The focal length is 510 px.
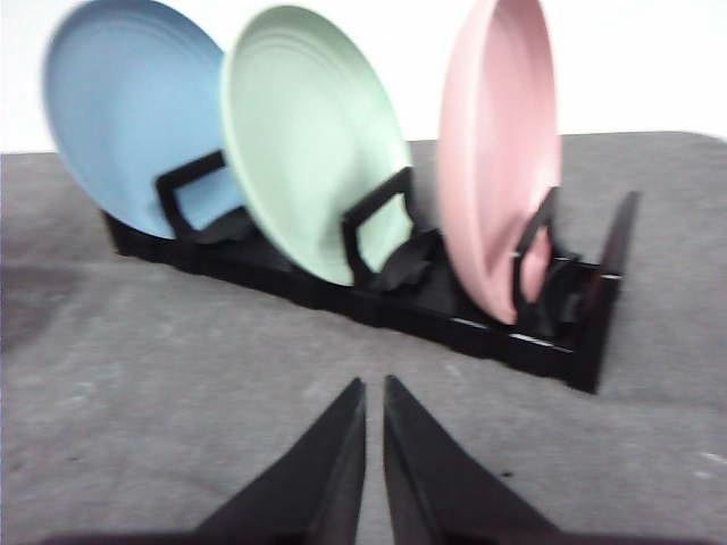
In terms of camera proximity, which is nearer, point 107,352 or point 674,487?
point 674,487

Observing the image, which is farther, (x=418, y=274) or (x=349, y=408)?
(x=418, y=274)

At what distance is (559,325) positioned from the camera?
320 mm

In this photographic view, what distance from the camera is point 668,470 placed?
0.25 m

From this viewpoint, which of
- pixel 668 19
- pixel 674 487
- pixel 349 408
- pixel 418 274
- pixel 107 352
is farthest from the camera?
pixel 668 19

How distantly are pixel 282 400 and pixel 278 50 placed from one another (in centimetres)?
23.3

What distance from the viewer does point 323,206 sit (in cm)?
38.7

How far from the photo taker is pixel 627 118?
27.02 inches

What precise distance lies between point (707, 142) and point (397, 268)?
0.53 metres

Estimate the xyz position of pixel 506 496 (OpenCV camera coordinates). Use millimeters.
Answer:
(19, 33, 75)

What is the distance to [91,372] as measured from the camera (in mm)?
324

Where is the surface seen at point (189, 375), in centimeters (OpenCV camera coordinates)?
(-11.4, 6.5, 31.9)

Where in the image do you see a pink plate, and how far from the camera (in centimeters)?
(499,160), 34.7 centimeters

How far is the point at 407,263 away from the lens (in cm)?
38.7

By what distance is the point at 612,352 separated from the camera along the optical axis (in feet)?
1.07

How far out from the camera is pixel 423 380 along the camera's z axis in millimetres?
309

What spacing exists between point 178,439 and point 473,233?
0.19 m

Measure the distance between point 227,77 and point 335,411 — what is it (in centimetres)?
24.9
